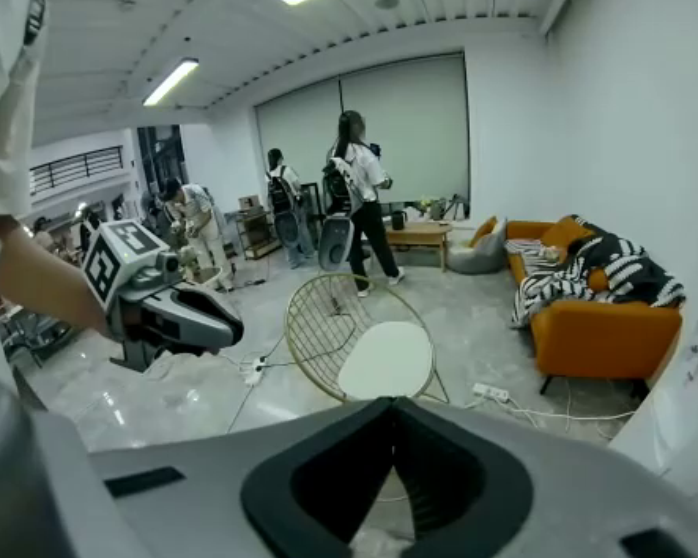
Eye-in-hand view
### Distance from camera: which is greater, the orange sofa at (601, 320) or the point at (248, 104)?
A: the point at (248, 104)
B: the orange sofa at (601, 320)
A

### Please compute the straight-line distance between the point at (467, 235) and the orange sofa at (601, 320).
A: 379 centimeters
B: 214 centimeters
B

### What's the distance to the point at (404, 62) from the camera position?
A: 238 centimeters
B: 361 centimeters
C: 157 centimeters
A

